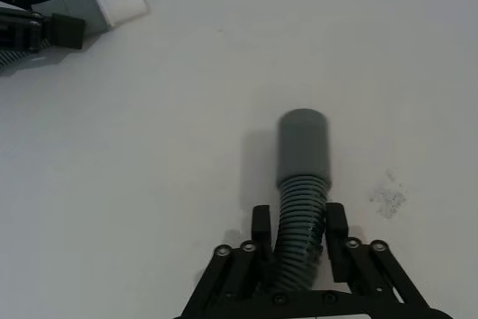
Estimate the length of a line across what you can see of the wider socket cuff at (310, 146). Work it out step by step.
Actual size: about 2.6 cm
Edge pixels: (278, 146), (329, 146)
Size in the image = 329 - 278 = 51 px
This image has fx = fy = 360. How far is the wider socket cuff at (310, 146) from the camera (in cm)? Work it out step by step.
Distance = focal length * actual size / size in the image = 360 * 2.6 / 51 = 18.4 cm
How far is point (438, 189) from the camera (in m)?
0.181
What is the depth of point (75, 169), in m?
0.183
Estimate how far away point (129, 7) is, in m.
0.221
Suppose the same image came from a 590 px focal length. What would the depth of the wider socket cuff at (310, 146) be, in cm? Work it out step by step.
Distance = focal length * actual size / size in the image = 590 * 2.6 / 51 = 30.1 cm
